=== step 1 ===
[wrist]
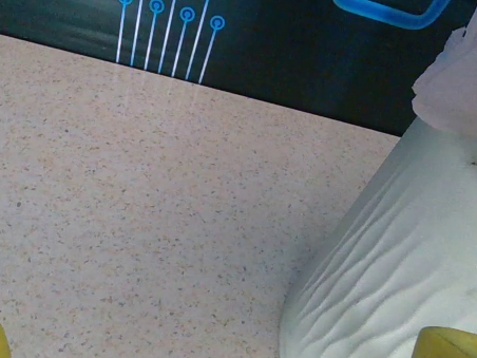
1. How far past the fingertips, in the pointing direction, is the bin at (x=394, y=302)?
94 millimeters
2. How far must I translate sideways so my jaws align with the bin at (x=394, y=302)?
93 millimeters right
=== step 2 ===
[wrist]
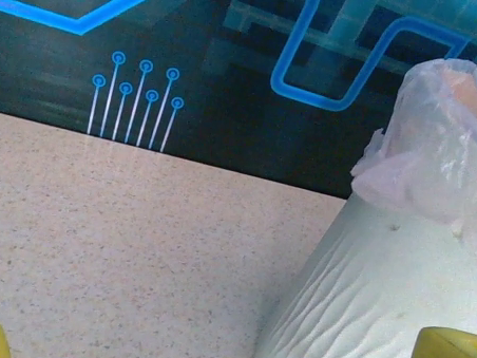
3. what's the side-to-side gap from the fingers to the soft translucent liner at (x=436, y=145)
110 millimeters right
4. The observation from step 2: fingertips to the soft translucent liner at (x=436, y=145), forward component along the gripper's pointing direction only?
123 millimeters
